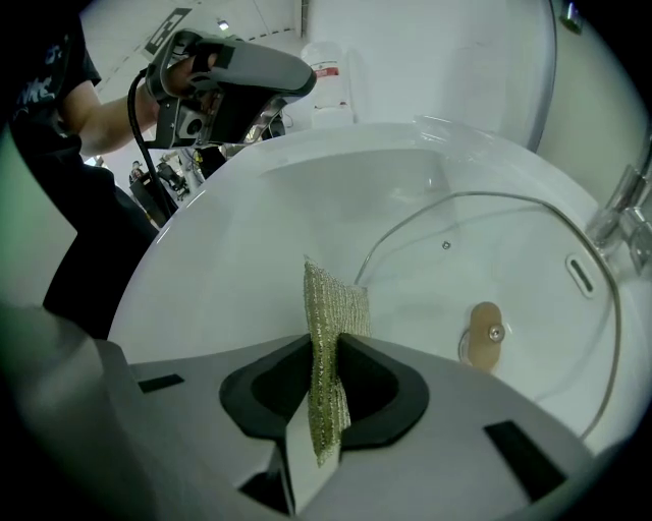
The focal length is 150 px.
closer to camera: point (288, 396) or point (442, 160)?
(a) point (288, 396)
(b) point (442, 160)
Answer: a
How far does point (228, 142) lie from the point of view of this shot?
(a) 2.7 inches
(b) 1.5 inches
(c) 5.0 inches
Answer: c
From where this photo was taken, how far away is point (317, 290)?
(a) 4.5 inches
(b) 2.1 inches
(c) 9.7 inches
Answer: a
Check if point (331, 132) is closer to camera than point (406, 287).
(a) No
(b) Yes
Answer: a
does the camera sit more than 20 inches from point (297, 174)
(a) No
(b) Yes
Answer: a
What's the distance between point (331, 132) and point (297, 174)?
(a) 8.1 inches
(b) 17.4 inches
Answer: a
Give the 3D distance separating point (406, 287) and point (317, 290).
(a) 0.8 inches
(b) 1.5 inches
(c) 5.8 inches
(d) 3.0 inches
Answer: c
